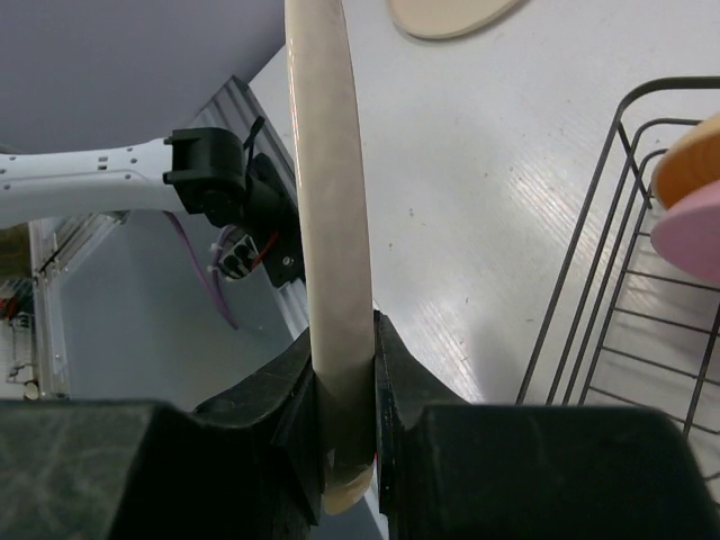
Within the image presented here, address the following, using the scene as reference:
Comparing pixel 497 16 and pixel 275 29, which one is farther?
pixel 275 29

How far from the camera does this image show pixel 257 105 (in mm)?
667

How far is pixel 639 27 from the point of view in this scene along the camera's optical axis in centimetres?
39.4

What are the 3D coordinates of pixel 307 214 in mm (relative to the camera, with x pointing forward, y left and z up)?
(95, 13, 11)

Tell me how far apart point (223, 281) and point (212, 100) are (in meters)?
0.33

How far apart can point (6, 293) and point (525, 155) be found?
2678mm

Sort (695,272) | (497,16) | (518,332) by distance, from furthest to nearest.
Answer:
(497,16)
(518,332)
(695,272)

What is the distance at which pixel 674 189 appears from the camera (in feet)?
0.75

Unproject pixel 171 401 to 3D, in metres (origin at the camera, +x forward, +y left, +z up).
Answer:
(0.575, 0.258, -0.174)

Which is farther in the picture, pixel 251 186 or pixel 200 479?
pixel 251 186

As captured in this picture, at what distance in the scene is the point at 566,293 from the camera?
0.36 m

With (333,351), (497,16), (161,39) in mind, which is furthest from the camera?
(161,39)

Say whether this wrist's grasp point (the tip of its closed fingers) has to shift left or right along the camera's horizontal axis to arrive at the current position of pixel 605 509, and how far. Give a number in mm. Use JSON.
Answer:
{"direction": "right", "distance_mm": 21}

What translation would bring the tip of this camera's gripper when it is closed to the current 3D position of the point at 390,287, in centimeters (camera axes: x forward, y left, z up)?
(30.3, -2.8, -0.2)

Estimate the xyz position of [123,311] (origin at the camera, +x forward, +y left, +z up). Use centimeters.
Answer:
(69.1, 38.7, -6.8)

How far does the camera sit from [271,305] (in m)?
0.53

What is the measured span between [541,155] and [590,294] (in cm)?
13.7

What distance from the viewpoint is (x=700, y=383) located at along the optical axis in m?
0.30

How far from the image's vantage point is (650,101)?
14.55 inches

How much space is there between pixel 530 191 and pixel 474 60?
17.6 centimetres

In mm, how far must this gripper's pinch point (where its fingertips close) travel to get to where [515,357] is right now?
261

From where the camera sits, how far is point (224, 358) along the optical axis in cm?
54.5

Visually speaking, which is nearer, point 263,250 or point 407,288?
point 407,288

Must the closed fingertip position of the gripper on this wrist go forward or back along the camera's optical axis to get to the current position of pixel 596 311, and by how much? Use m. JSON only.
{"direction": "forward", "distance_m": 0.196}

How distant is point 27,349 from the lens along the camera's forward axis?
2113mm

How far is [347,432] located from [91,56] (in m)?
0.71

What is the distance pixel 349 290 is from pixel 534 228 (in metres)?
0.33
